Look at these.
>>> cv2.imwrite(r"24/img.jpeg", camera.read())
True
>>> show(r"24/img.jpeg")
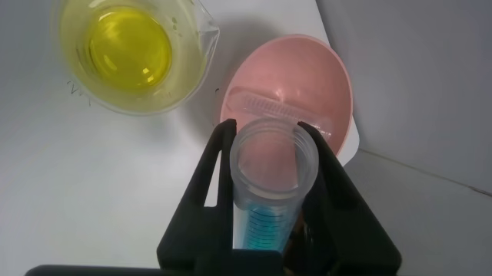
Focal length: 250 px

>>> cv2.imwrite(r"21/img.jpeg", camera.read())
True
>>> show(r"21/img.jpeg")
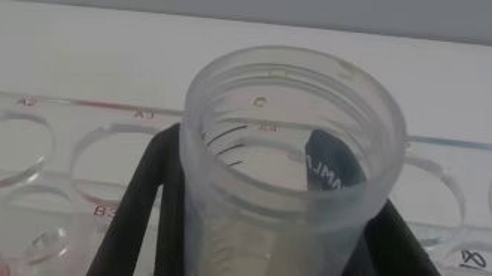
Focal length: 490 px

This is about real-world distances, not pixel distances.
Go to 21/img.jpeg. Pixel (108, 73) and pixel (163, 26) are 5.5 cm apart.
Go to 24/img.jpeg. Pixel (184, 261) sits 6.4 cm from the camera.
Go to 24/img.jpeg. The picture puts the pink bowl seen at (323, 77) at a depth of 26.0 cm.
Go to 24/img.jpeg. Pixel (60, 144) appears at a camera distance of 21.5 cm.
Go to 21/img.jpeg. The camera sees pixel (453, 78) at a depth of 27.9 cm.
